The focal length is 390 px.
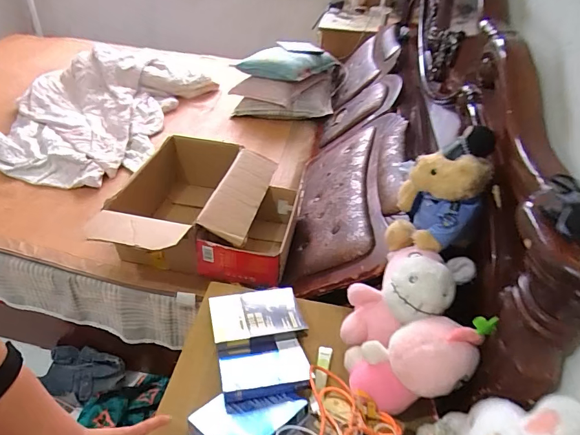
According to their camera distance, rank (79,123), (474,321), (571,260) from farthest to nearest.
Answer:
1. (79,123)
2. (474,321)
3. (571,260)

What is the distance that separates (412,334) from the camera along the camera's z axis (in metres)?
0.59

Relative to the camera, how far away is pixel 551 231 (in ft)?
1.42

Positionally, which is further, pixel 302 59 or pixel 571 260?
pixel 302 59

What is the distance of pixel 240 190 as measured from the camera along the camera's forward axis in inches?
41.51

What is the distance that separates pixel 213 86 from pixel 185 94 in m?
0.14

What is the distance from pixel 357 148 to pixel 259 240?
41.0 centimetres

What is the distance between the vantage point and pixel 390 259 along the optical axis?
0.73 m

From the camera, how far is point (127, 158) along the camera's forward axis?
1.41m

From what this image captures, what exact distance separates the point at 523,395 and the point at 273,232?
2.358ft

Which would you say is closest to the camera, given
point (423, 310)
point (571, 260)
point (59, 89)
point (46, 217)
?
point (571, 260)

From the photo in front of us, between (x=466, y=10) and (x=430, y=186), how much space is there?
0.81 meters

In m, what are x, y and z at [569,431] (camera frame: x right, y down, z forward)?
(0.296, 0.229, 0.440)

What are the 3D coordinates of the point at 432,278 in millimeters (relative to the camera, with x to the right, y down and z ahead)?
(219, 95, 630)

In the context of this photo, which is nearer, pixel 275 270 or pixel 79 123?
pixel 275 270

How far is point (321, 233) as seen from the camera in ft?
3.21

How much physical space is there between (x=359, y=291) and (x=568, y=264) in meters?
0.36

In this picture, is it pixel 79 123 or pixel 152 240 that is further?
pixel 79 123

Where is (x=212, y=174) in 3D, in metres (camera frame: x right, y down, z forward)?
(-0.256, -0.141, 1.268)

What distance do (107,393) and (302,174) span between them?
0.96 metres

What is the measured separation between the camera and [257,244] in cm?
110.4

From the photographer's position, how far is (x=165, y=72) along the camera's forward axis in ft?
6.12

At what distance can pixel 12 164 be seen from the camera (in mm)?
1307
